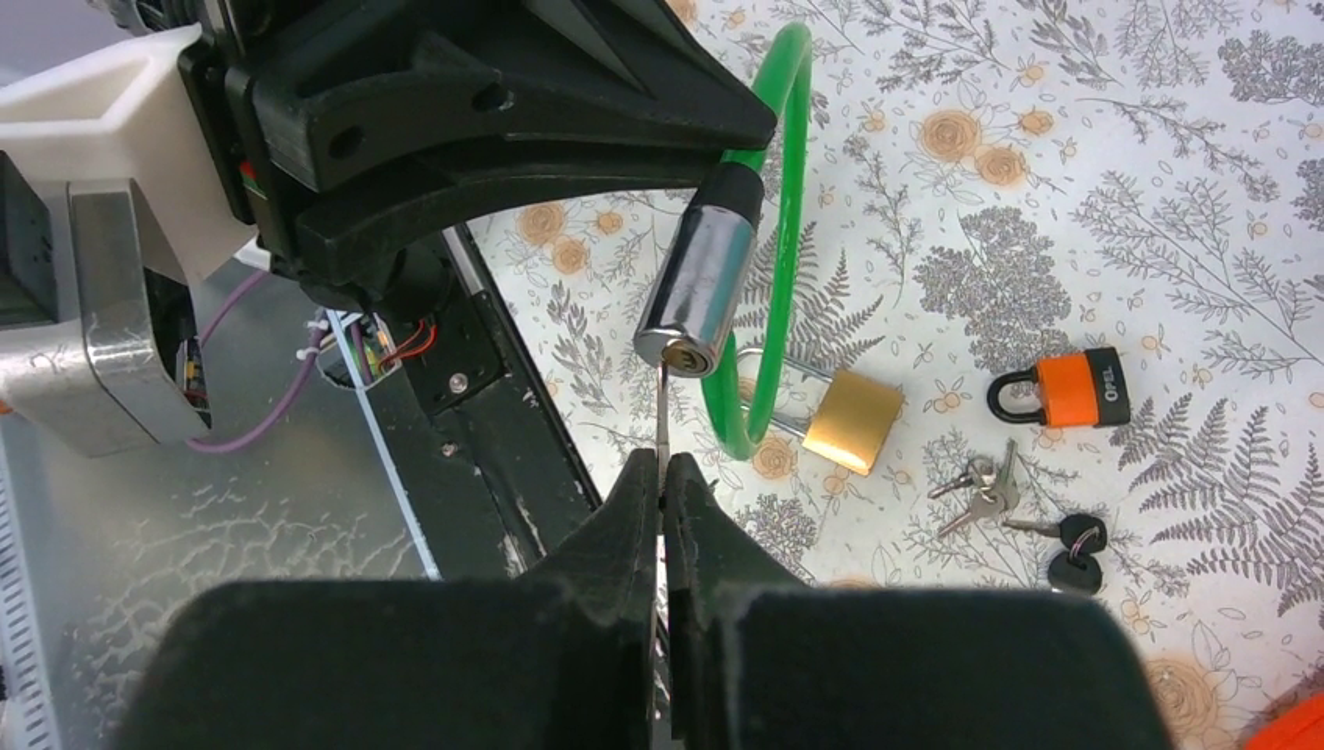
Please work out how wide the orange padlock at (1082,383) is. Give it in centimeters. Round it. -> It measures about 4 centimeters.
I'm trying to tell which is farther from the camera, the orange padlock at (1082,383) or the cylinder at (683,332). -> I'd go with the orange padlock.
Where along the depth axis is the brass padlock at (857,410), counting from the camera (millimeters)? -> Approximately 421 millimeters.
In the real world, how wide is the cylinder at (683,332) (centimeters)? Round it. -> Approximately 2 centimeters.
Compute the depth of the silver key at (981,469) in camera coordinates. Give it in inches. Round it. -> Estimated at 16 inches.
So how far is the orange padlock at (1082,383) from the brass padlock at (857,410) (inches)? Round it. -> Around 5 inches.
